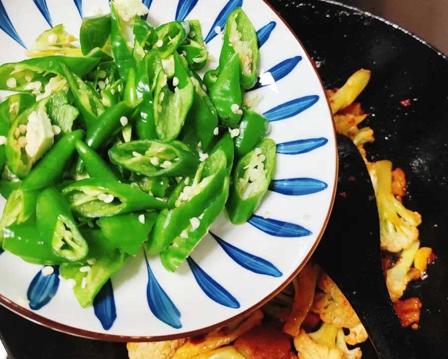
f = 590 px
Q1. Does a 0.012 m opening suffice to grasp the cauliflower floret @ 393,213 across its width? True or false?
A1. False

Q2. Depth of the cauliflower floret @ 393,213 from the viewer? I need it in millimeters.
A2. Approx. 384 mm

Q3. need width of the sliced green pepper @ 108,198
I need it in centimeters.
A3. Approx. 1.6 cm

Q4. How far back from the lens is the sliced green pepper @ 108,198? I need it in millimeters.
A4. Approx. 264 mm

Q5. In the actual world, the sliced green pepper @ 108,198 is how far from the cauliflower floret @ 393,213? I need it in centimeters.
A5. Approx. 20.2 cm

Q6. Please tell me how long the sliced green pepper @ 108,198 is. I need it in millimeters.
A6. Approx. 46 mm

